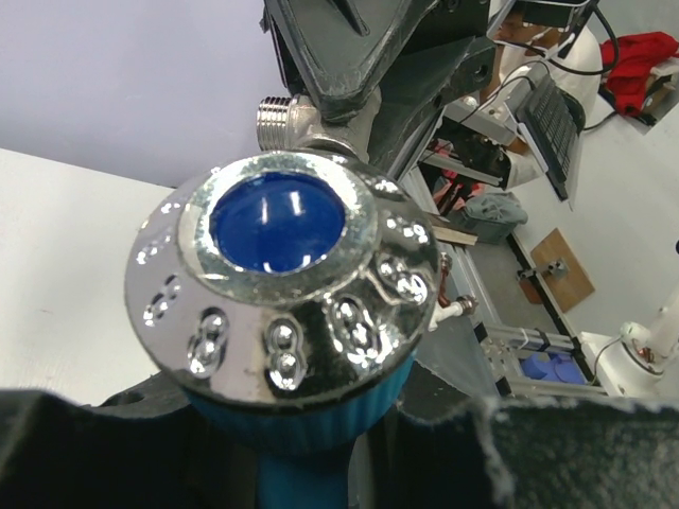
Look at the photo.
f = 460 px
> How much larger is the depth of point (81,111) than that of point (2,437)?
71.3 centimeters.
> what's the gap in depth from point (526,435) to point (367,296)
2.9 centimeters.
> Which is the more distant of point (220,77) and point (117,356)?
Point (220,77).
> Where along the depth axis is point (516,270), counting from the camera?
288.9 centimeters.
